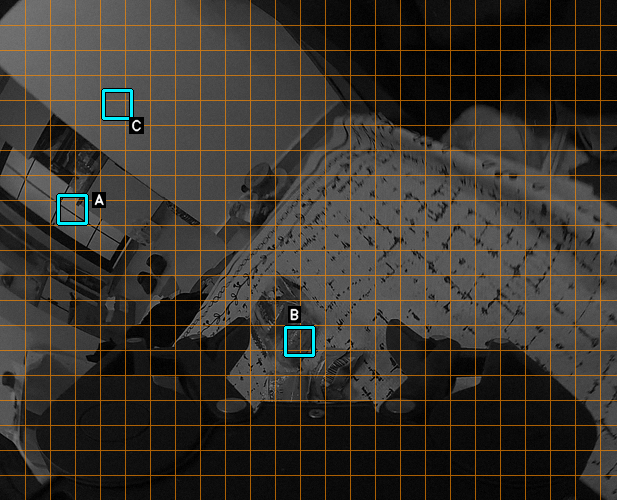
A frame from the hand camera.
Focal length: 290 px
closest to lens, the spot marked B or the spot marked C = spot marked B
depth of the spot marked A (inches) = 82.6
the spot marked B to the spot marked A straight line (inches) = 122.1
